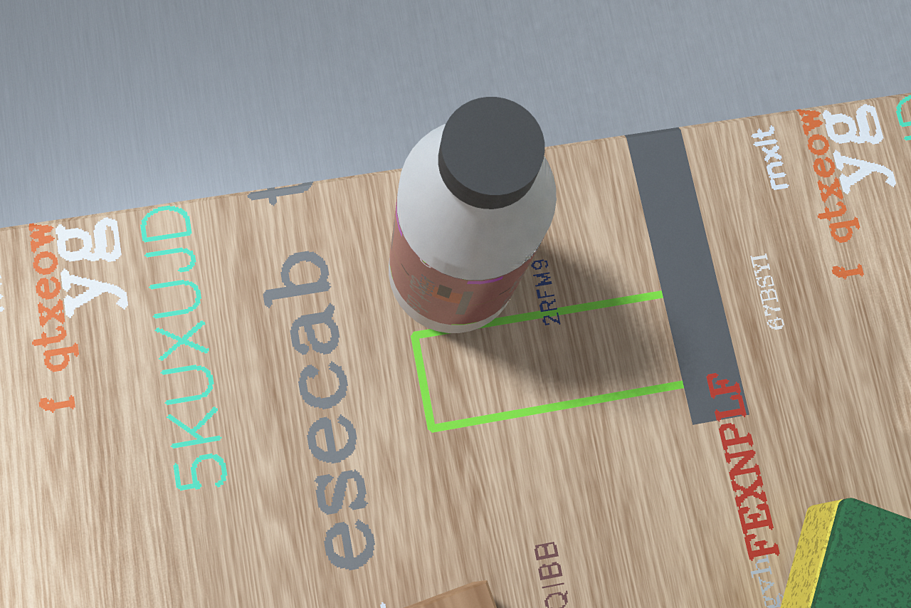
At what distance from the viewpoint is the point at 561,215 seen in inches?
19.44

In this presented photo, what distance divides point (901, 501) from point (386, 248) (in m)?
0.225

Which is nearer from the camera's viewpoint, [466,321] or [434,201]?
[434,201]

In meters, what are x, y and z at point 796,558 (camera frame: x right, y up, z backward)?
(0.130, -0.097, -0.464)

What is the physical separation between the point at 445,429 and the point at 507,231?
120 millimetres

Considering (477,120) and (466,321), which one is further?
(466,321)

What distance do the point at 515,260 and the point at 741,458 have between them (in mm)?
149

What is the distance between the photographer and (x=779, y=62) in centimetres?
150.5

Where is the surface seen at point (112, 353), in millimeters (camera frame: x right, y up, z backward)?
(-130, -19, -465)

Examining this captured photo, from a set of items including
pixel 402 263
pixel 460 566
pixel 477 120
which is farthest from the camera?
pixel 460 566

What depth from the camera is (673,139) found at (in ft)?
1.659

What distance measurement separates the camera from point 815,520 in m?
0.459

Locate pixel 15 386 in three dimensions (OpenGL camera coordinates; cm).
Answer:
(-16.5, -3.1, -45.9)

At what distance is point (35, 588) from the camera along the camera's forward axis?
0.443m

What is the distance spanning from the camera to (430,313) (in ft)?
1.492

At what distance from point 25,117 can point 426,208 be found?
3.786 ft

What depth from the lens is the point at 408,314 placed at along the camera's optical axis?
478 millimetres

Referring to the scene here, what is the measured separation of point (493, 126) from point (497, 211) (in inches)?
1.06

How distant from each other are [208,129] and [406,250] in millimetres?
1064

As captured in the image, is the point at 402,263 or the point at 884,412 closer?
the point at 402,263

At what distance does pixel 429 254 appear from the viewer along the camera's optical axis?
1.272 feet

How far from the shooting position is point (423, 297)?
1.437 ft

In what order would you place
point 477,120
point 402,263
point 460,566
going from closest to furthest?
point 477,120
point 402,263
point 460,566
